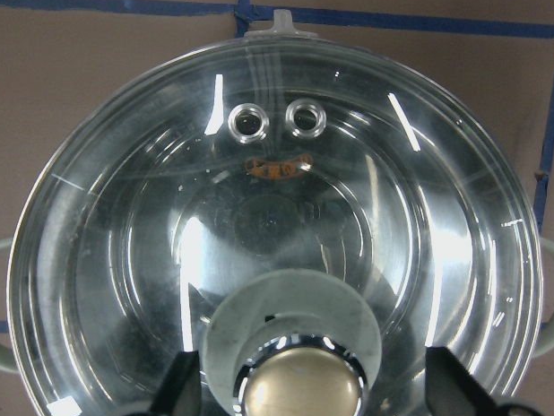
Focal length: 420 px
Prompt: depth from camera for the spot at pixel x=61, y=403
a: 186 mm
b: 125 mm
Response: a

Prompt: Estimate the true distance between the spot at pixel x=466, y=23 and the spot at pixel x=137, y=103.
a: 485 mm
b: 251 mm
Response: b

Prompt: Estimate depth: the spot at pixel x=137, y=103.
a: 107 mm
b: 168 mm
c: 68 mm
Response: b

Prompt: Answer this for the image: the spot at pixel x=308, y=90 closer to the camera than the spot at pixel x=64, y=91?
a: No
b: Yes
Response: b

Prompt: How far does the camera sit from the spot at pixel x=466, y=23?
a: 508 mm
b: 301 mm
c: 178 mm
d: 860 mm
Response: b

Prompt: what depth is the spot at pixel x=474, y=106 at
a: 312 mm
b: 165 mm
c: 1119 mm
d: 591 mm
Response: a

